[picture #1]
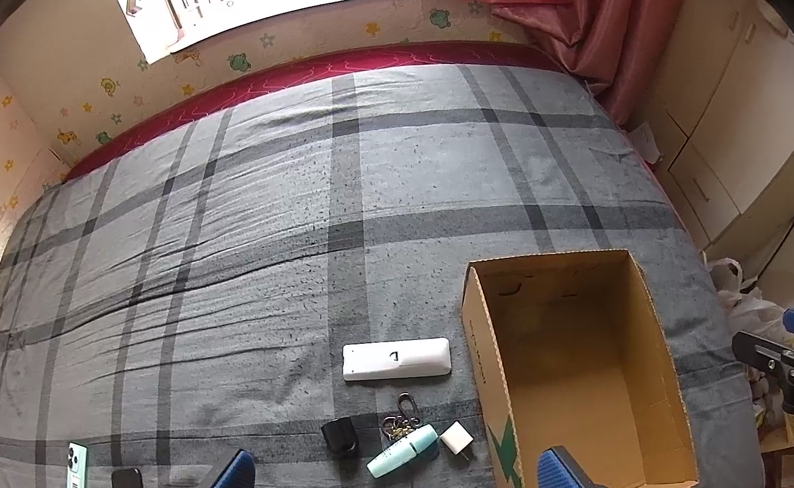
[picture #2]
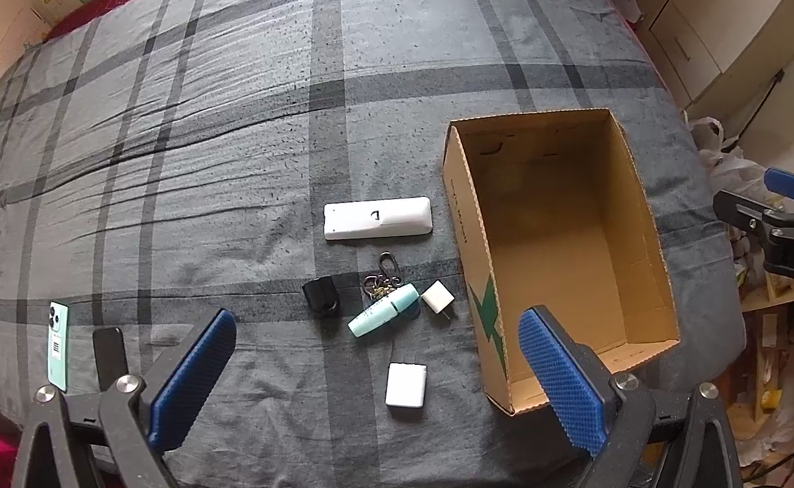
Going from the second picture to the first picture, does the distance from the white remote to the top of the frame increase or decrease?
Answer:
increase
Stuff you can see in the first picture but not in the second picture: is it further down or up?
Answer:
up
